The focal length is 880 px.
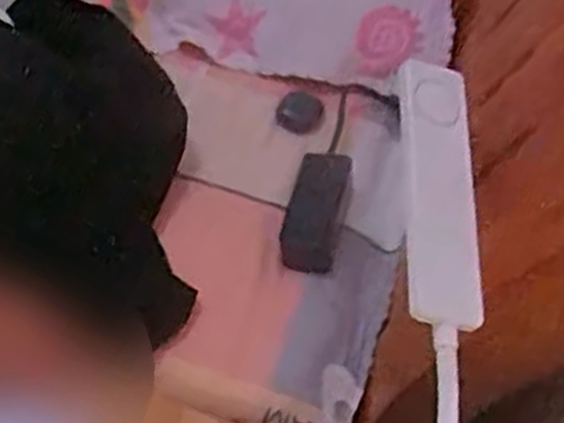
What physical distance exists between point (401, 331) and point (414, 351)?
24 millimetres

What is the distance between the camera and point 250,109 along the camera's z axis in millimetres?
1014

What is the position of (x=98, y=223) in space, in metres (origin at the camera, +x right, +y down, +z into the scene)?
(-0.185, 0.011, 0.876)

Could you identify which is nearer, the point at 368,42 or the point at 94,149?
the point at 94,149

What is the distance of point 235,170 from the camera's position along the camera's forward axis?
0.969m

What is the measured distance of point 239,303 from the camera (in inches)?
37.85

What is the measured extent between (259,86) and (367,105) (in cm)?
12.7

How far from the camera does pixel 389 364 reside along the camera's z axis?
0.927 m

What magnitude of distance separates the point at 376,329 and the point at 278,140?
231 mm

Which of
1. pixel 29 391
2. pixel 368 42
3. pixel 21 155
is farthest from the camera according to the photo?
pixel 368 42

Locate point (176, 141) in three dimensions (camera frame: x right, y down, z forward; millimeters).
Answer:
(-110, -73, 912)

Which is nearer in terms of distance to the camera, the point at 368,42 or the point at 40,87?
the point at 40,87

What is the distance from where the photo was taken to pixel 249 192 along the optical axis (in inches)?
37.91

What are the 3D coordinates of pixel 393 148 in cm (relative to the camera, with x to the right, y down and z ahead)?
(12.4, -7.1, 105.1)

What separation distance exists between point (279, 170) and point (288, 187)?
22 mm

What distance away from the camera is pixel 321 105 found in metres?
1.022

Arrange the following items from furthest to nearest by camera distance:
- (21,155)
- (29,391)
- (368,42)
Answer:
(368,42), (21,155), (29,391)

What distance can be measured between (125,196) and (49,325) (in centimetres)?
34.0

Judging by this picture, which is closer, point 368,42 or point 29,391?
point 29,391

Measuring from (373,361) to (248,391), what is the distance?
15.7 cm

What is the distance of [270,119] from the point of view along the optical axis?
1.025 meters

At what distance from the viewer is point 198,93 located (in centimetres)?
99.8

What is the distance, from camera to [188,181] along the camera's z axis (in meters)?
0.972
